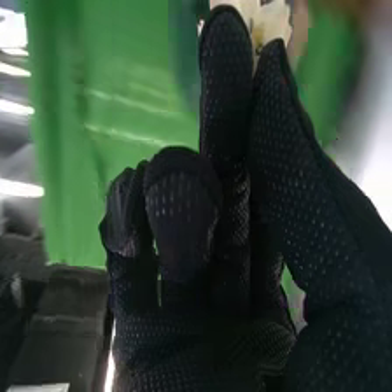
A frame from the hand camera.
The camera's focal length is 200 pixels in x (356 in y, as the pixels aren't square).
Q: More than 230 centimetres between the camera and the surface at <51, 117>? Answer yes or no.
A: No.
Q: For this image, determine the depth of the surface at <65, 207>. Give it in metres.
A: 1.204 metres.
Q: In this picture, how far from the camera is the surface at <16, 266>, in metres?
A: 2.288 metres.
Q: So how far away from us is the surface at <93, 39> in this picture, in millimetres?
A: 1030 millimetres.
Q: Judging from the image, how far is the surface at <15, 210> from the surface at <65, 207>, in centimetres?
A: 225.6 centimetres.
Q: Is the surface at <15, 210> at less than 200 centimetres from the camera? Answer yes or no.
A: No.
